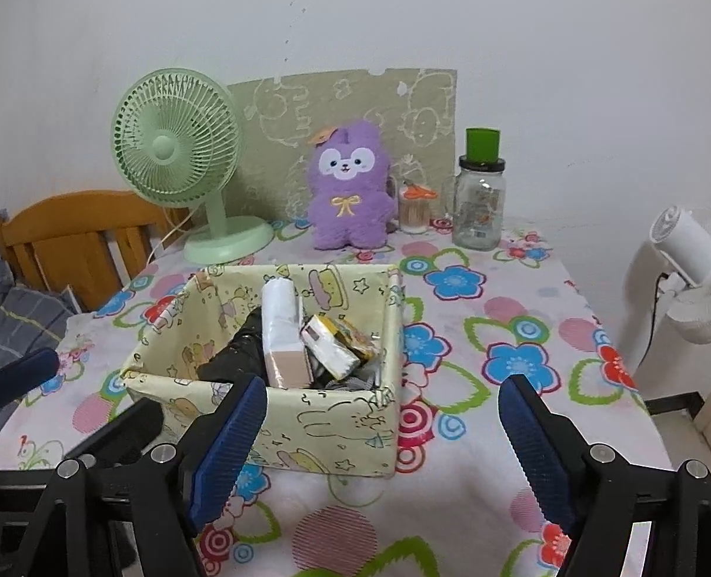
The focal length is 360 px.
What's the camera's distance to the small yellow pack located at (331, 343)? 26.5 centimeters.
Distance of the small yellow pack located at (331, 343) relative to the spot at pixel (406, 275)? 25.0 centimeters.
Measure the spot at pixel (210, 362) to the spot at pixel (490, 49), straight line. 62.6 centimeters.
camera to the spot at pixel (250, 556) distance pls 19.2 centimeters.
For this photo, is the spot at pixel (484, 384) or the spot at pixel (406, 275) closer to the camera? The spot at pixel (484, 384).
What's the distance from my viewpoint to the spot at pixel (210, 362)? 23.9 centimeters.
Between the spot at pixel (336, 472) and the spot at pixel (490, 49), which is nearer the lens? The spot at pixel (336, 472).
